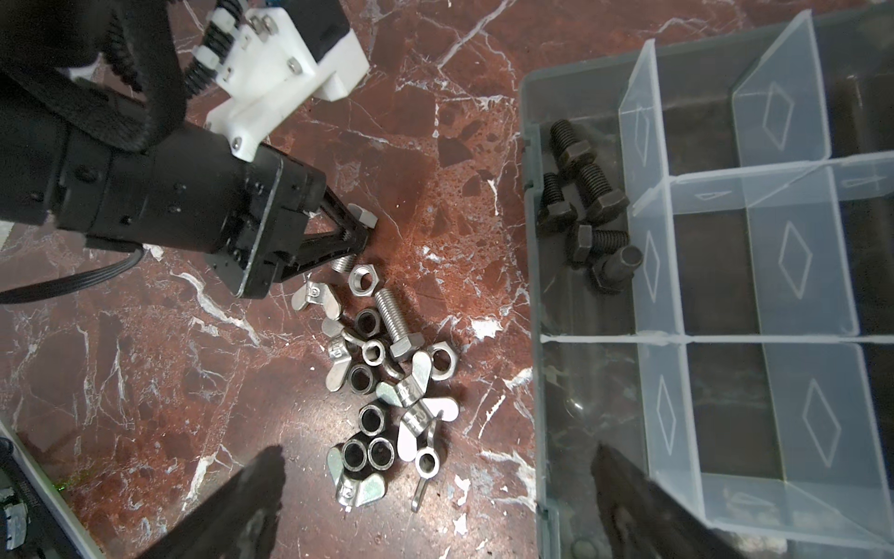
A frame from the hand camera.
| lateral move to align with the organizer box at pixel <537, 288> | Right by 0.06 m |
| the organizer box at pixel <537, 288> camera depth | 0.17 m |
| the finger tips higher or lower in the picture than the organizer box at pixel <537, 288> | Lower |
